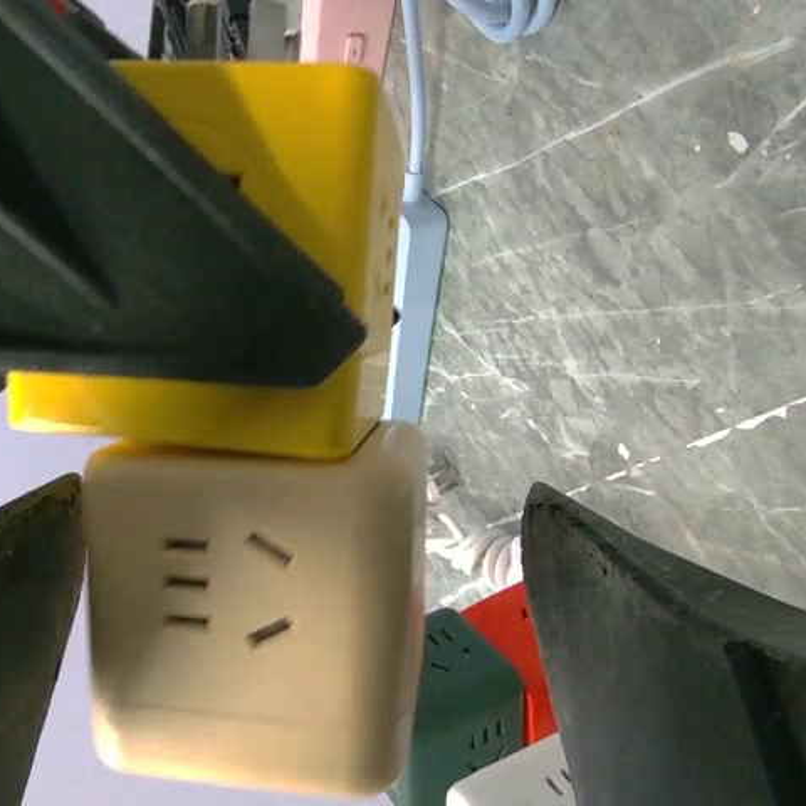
[request] To get the socket at pixel [256, 553] sliding toward the dark green plug cube at pixel [469, 729], which side of it do I hit, right or left, camera view? Format: JSON
[reply] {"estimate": "left"}
[request] Scanning the image left to right, which of the socket at pixel [256, 553] or the dark green plug cube at pixel [469, 729] would the arm reach last? Format: JSON
[reply] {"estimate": "the dark green plug cube"}
[request] If the picture were mirrored top-to-bottom, would the dark green plug cube at pixel [469, 729] then sit nearer the bottom edge than the socket at pixel [256, 553]? Format: JSON
[reply] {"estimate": "no"}
[request] Is `depth(the socket at pixel [256, 553]) - depth(the dark green plug cube at pixel [469, 729])` negative or positive? Format: JSON
[reply] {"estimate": "negative"}
